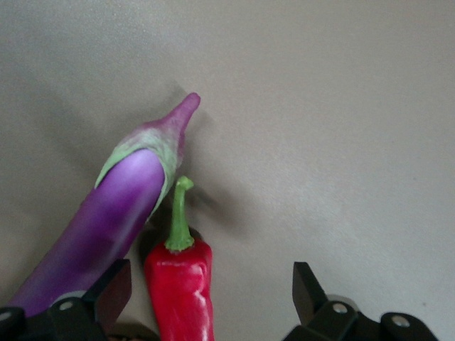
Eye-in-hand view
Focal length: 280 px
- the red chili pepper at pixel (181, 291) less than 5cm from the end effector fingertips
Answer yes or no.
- Yes.
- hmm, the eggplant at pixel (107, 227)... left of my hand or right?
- Left.
